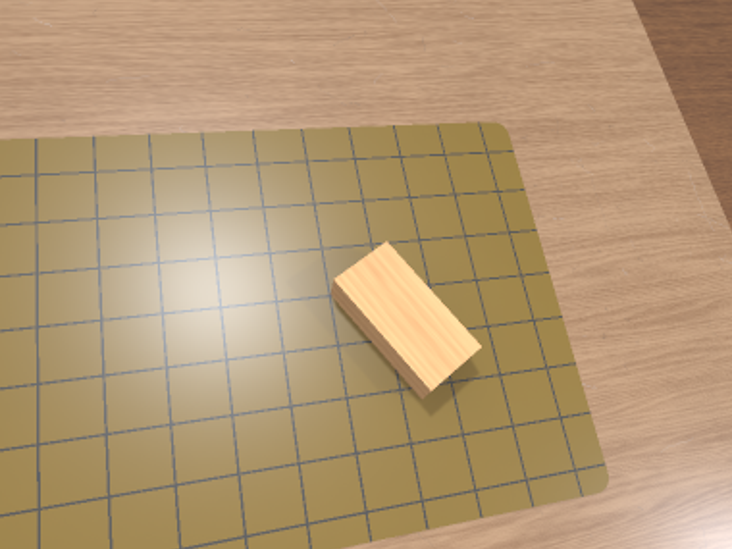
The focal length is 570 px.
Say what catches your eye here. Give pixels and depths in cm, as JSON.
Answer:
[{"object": "block", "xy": [403, 318], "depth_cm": 32.8}]

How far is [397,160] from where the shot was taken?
0.40 m

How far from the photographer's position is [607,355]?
14.26 inches

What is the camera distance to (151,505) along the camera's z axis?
0.29m

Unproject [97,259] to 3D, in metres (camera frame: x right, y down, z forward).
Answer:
(-0.153, -0.007, 0.341)

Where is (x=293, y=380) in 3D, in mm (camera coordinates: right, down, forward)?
(-41, 61, 327)

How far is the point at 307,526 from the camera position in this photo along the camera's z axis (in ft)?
0.97

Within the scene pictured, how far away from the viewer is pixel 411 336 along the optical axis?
324 millimetres

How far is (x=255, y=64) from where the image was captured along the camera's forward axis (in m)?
0.42

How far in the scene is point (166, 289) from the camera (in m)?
0.34

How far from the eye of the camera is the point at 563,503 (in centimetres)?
31.8
